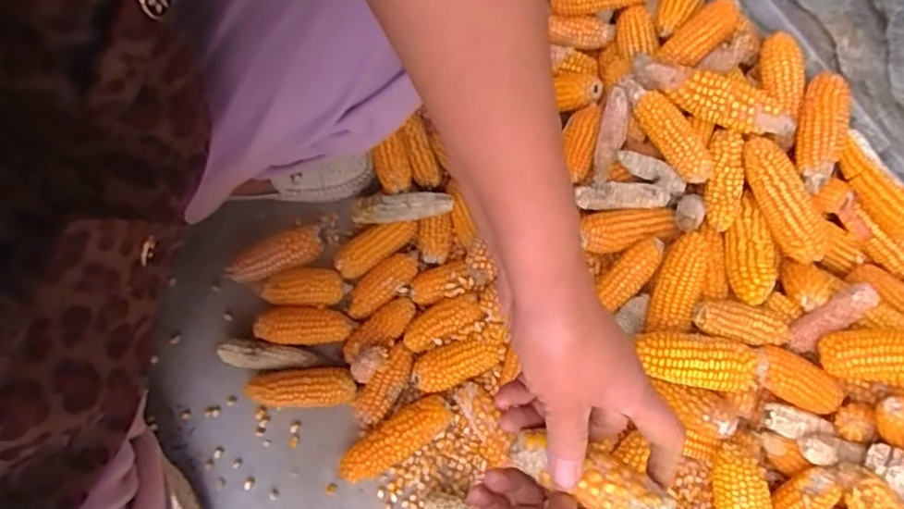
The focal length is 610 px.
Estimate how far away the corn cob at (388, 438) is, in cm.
59.7
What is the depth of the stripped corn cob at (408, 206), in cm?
63.8
